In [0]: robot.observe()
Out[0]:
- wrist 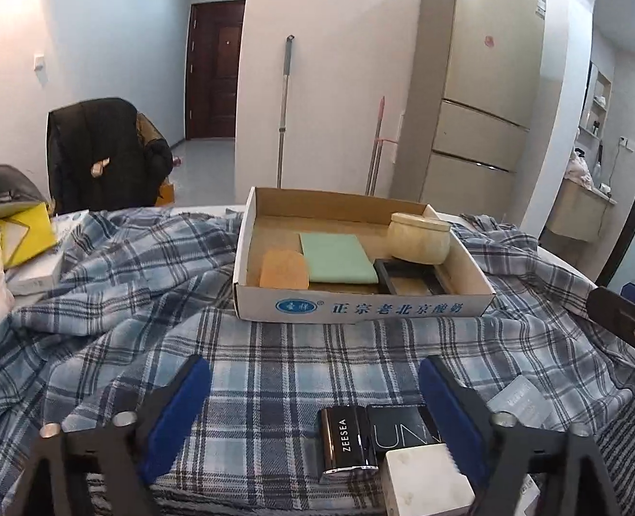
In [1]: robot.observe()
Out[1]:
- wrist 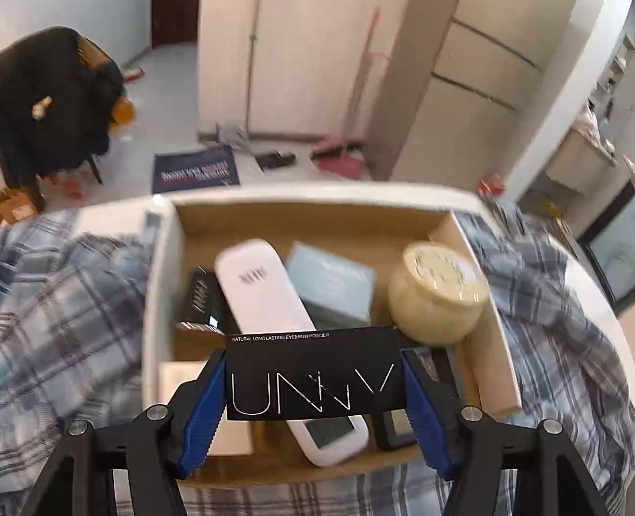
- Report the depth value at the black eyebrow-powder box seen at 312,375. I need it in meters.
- 0.101 meters
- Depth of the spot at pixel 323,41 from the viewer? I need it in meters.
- 1.137 meters
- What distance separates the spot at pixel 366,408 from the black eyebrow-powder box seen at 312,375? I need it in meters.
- 0.023 meters
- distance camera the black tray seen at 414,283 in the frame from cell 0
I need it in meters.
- 0.300 meters
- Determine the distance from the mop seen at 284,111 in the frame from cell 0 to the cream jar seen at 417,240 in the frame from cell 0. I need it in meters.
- 1.441 meters
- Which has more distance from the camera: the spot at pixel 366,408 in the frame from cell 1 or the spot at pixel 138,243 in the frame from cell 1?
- the spot at pixel 138,243 in the frame from cell 1
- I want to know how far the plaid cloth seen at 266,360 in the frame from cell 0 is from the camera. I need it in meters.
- 0.211 meters
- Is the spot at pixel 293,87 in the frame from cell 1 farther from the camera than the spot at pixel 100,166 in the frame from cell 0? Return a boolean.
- true
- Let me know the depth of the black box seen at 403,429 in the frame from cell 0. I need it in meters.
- 0.154 meters
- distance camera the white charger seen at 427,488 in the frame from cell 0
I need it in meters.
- 0.113 meters
